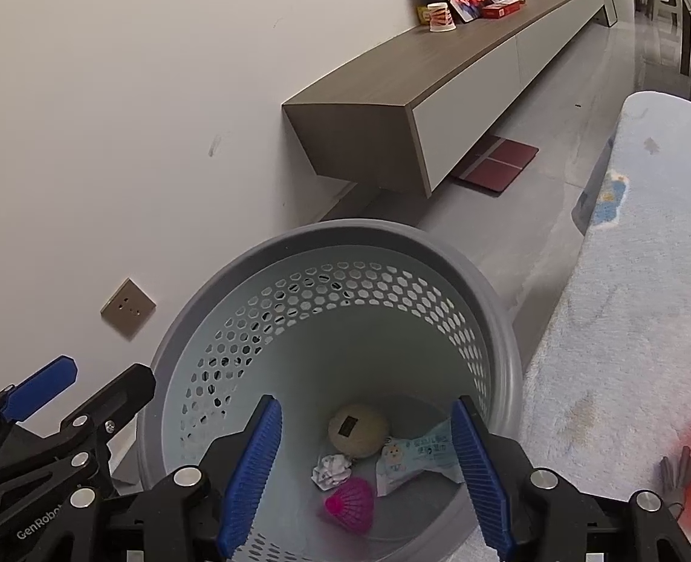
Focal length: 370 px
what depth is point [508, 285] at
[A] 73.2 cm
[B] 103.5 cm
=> [A] 73.2 cm
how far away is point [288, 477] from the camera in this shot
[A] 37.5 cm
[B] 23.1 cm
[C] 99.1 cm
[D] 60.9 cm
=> [A] 37.5 cm
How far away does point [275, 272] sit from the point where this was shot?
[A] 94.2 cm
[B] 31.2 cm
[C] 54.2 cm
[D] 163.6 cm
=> [B] 31.2 cm
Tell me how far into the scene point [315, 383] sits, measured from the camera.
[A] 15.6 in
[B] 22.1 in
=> [A] 15.6 in
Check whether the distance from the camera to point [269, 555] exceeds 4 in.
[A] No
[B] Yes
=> [B] Yes
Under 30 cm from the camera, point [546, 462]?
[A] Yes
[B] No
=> [A] Yes
